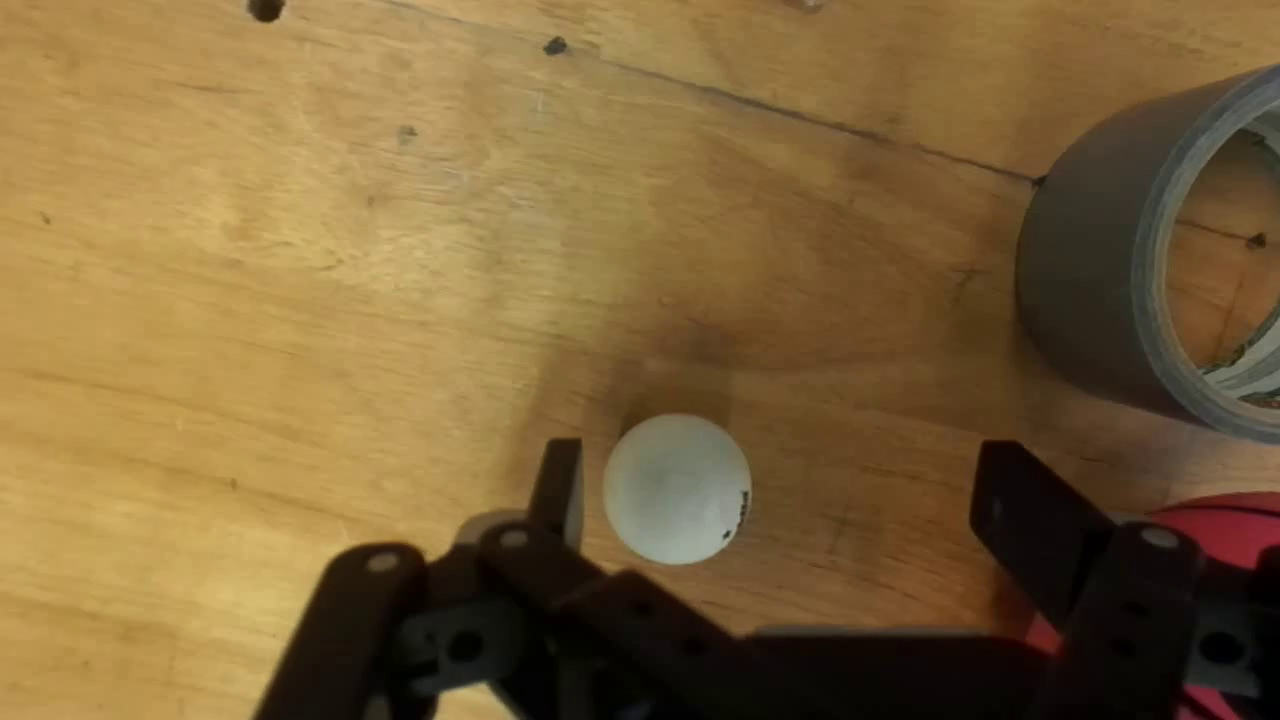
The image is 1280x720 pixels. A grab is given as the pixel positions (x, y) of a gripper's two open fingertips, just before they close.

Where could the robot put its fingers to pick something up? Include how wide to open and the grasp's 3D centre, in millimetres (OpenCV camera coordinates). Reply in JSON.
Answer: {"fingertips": [[568, 505], [774, 441]], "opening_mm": 62, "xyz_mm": [8, 31, 210]}

